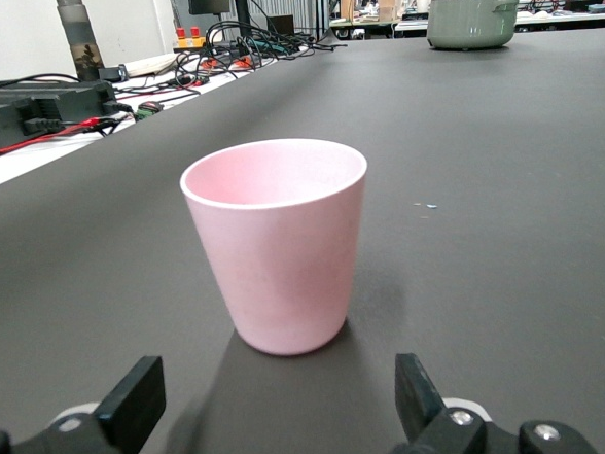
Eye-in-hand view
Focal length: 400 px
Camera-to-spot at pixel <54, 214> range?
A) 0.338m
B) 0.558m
A
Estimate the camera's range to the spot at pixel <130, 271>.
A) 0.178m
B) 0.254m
B
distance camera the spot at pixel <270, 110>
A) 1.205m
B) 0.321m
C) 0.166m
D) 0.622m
D
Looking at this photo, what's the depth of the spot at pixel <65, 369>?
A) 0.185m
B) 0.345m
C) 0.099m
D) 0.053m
A
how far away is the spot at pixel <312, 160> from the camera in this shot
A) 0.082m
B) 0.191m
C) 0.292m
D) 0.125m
B
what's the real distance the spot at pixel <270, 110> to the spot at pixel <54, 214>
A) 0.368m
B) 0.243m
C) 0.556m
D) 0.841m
A
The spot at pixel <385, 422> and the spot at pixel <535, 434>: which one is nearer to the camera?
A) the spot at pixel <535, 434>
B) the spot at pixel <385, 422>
A
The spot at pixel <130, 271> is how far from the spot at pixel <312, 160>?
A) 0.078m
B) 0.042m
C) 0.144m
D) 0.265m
C
